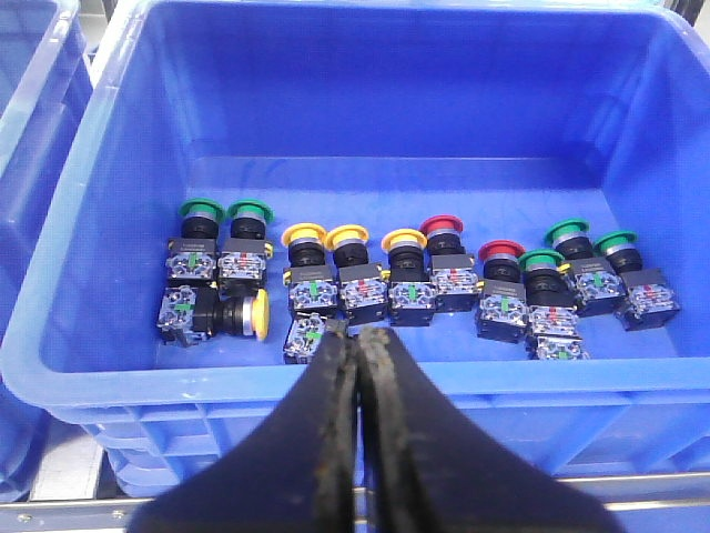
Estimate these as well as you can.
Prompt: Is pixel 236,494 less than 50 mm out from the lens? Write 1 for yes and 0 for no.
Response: 0

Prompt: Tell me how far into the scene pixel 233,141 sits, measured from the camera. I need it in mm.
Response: 520 mm

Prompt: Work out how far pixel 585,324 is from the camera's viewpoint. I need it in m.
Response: 0.437 m

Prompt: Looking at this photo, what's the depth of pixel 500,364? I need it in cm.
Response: 24.0 cm

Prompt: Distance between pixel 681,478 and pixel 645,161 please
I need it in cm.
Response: 25.1 cm

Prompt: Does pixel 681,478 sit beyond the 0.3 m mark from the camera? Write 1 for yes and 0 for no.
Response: 1

